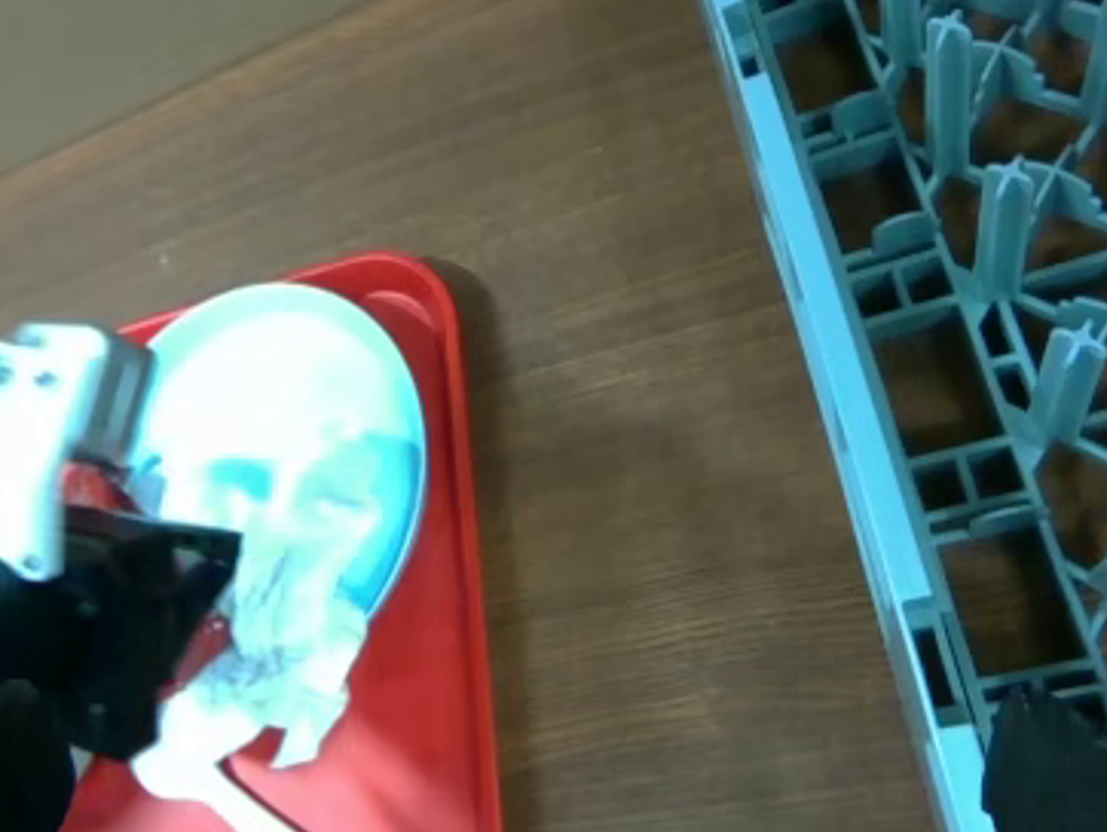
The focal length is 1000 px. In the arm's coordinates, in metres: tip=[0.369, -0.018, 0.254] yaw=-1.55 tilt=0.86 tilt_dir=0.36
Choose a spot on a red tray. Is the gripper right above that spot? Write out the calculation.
Red tray: at (396, 796)
Spot straight below the gripper: (806, 754)
Error right in the picture ~ -0.150 m
Error up in the picture ~ -0.017 m
Picture right, in the arm's axes = (cos(yaw), sin(yaw)) = (cos(-1.55), sin(-1.55)) = (0.021, -1.000)
Picture up, in the arm's axes = (-sin(yaw), cos(yaw)) = (1.000, 0.021)
Move = error right * picture right + error up * picture up = -0.150 * (0.021, -1.000) + (-0.017) * (1.000, 0.021) = (-0.020, 0.150) m
New position = tip + move = (0.369, -0.018) + (-0.020, 0.150) = (0.349, 0.132) m
Distance to move = sqrt((-0.020)**2 + 0.150**2) = 0.151 m
Lined up (within 0.02 m)? 0.151 >= 0.02, so no
